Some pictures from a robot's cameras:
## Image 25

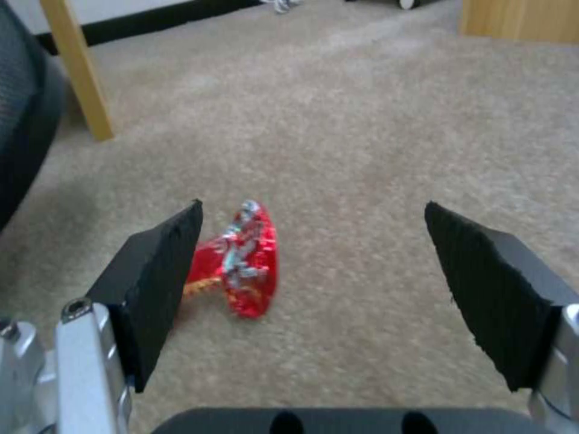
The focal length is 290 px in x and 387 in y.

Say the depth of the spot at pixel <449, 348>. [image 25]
~17.7 centimetres.
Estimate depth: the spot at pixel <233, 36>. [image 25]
~71.6 centimetres.
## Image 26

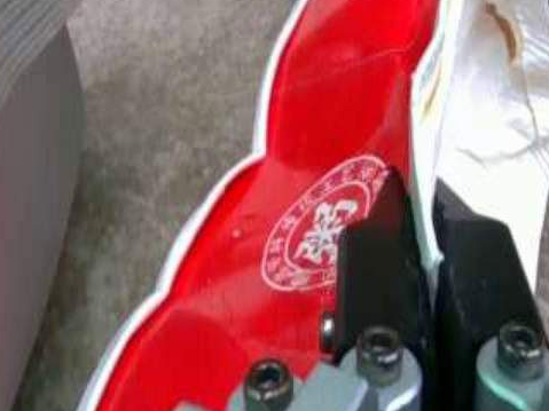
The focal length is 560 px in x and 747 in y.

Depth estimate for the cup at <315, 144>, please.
~17.2 centimetres.
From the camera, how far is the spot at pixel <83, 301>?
~21.5 centimetres.
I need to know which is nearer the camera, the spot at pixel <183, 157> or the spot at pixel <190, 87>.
The spot at pixel <183, 157>.
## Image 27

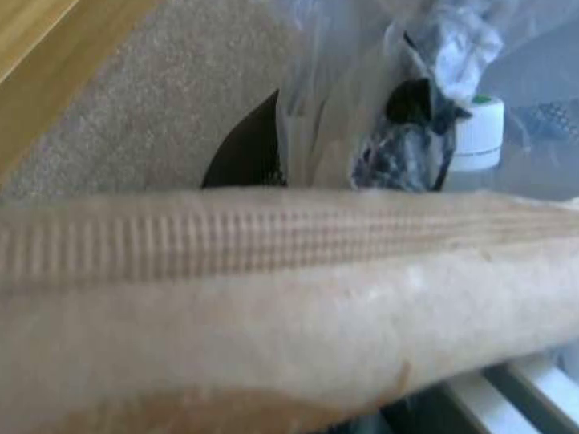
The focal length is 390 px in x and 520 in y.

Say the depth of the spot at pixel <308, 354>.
~7.2 centimetres.
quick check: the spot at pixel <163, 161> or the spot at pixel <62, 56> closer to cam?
The spot at pixel <62, 56>.
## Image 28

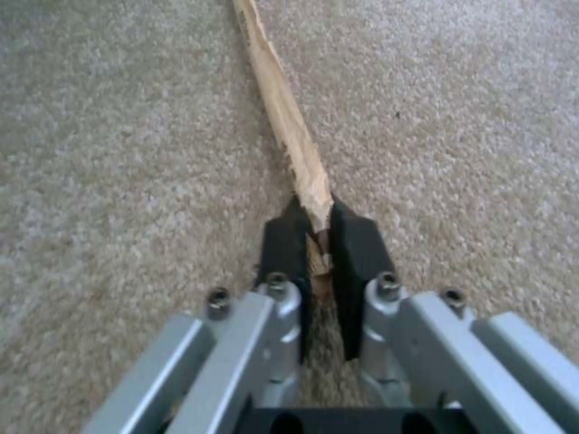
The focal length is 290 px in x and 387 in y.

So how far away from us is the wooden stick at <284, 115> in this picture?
~14.7 centimetres.
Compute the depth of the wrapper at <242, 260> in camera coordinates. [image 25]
~17.1 centimetres.
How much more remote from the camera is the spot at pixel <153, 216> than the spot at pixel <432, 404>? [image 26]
~14.1 centimetres.
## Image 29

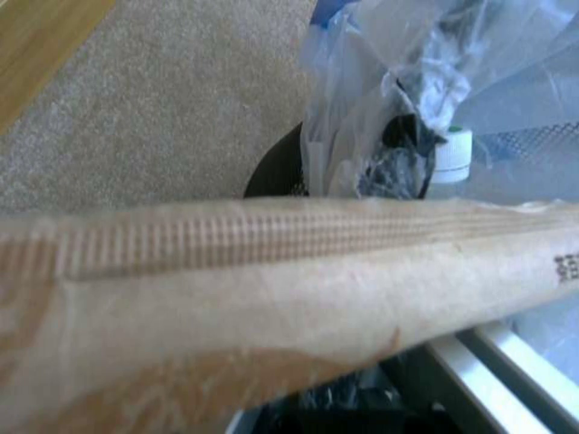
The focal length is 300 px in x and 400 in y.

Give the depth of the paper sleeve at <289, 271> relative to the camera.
~6.9 centimetres.
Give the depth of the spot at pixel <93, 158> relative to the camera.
~32.6 centimetres.
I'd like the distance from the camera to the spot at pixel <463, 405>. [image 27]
~9.0 centimetres.
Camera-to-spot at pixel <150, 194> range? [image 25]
~30.3 centimetres.
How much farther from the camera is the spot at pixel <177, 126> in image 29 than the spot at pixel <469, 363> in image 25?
20.0 centimetres.
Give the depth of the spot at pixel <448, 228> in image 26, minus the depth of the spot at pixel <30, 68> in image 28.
-5.8 centimetres.
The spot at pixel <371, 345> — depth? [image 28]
~8.6 centimetres.
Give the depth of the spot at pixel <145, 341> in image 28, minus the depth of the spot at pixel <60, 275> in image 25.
-13.1 centimetres.
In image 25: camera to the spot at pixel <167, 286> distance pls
~9.4 centimetres.
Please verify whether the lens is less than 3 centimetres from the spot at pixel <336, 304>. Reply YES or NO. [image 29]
NO.
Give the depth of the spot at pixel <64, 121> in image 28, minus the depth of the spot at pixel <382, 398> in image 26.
6.8 centimetres.
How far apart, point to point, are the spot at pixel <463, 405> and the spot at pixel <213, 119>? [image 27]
~35.0 centimetres.
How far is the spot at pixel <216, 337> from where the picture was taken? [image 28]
~7.7 centimetres.
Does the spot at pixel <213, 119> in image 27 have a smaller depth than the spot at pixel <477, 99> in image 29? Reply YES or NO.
NO.
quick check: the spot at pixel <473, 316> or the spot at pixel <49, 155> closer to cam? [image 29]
The spot at pixel <473, 316>.
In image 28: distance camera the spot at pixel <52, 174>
~13.8 centimetres.
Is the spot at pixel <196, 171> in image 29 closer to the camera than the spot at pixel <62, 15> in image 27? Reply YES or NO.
NO.
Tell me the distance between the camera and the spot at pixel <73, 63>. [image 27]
~32.2 centimetres.
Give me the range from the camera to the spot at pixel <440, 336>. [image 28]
~6.4 centimetres.
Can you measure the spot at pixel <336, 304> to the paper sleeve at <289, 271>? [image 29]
~1.3 centimetres.
